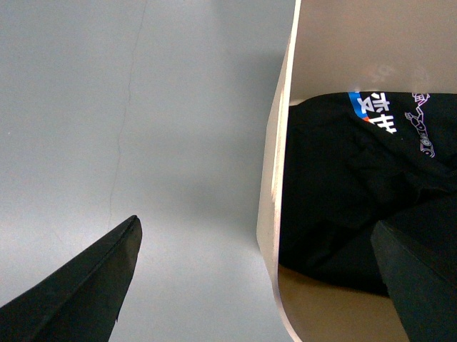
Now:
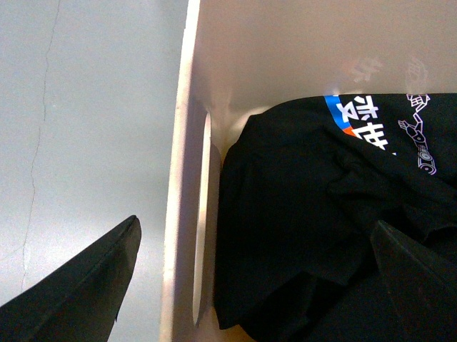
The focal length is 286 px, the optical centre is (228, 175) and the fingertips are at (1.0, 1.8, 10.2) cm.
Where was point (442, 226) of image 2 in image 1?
[432, 187]
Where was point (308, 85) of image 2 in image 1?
[336, 84]
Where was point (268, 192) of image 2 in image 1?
[303, 159]
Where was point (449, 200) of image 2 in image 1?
[443, 174]
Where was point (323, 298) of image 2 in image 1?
[340, 239]
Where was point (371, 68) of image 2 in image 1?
[386, 72]
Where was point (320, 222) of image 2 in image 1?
[340, 185]
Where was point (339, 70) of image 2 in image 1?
[361, 73]
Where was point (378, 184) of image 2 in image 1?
[386, 159]
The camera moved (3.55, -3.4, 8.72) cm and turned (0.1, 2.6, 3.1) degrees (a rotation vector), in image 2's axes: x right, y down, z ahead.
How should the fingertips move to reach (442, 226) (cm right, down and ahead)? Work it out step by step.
In image 1: (432, 187)
Lens distortion: small
With the camera's turn undone = (432, 187) rotated by (-0.1, -2.6, -3.1) degrees = (413, 177)
Disparity in y = 177 - 226 = -49 px
Pixels from centre = 177 - 175 = 2 px
Depth = (focal length * move down - pixels from centre * move ahead) / disparity = (286 * (-3.4) - 2 * 8.72) / (-49) = (-972.4 - 17.44) / (-49) = -989.84 / (-49) = 20.2 cm
Right of the camera: about 15.3 cm
Down from the camera: about 3.7 cm
Offset = (right, down, depth) - fingertips = (15.3, 3.7, 20.2) - (1.0, 1.8, 10.2) = (14.3, 1.9, 10.0) cm
If I closed now, would that point be between the fingertips? no
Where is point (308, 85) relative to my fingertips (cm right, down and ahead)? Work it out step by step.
In image 1: (336, 84)
Lens distortion: small
With the camera's turn undone = (336, 84) rotated by (-0.1, -2.6, -3.1) degrees = (316, 81)
Disparity in x = 316 - 308 = 8 px, too small to triangulate
Depth by eye: about 25.0 cm
Right of the camera = (x - centre x) * depth / focal length = (308 - 228) * 25.0 / 286 = 7.0 cm
Down from the camera = (y - centre y) * depth / focal length = (85 - 175) * 25.0 / 286 = -7.9 cm
Offset = (right, down, depth) - fingertips = (7.0, -7.9, 25.0) - (1.0, 1.8, 10.2) = (6.0, -9.7, 14.8) cm
If I closed now, would that point be between the fingertips? no
